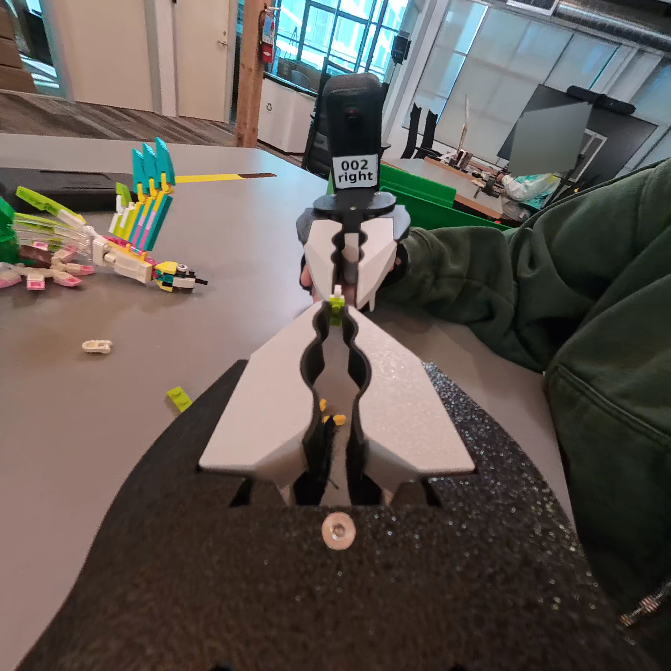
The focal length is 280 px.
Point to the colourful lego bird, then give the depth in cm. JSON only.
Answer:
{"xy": [141, 254], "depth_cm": 23.2}

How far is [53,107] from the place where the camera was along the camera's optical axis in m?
2.561

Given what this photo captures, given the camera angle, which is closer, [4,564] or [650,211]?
[4,564]

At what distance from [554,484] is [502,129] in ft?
21.788

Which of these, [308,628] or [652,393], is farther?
[652,393]

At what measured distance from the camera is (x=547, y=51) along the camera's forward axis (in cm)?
434.6

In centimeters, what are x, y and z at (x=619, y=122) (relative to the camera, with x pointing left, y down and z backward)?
(-385.9, -289.6, -382.1)

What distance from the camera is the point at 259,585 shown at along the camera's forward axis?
0.043m

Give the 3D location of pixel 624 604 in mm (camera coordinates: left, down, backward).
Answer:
(-185, 172, -180)

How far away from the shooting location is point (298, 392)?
8.3 cm

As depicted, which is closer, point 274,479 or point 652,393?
point 274,479

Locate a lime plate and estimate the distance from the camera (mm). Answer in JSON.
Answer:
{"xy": [178, 398], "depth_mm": 176}

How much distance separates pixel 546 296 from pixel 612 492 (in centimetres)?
19.8

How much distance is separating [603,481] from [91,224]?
1.657ft

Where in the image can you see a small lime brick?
[336,314]

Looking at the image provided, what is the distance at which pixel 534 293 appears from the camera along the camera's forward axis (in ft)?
1.054

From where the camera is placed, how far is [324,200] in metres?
0.254

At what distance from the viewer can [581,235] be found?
303 mm

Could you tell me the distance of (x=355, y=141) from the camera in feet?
0.752

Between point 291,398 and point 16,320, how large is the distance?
22.5 centimetres
